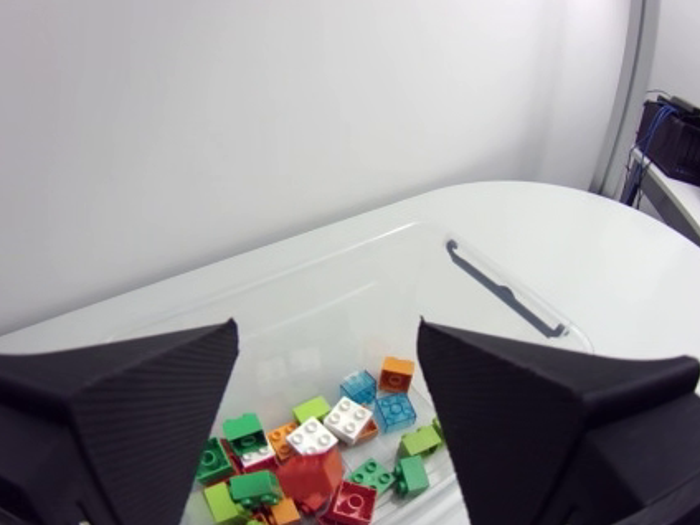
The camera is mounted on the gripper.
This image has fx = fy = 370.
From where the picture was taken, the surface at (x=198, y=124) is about 42 cm away.
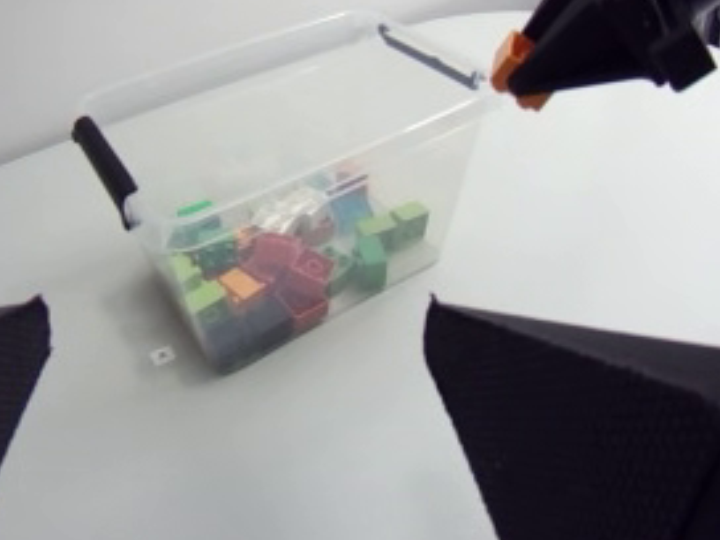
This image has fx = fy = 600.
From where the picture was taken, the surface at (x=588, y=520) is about 7 cm away.
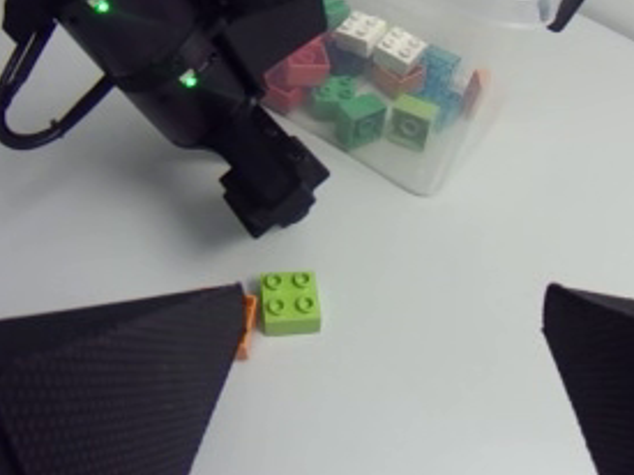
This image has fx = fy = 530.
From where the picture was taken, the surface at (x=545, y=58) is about 49 cm away.
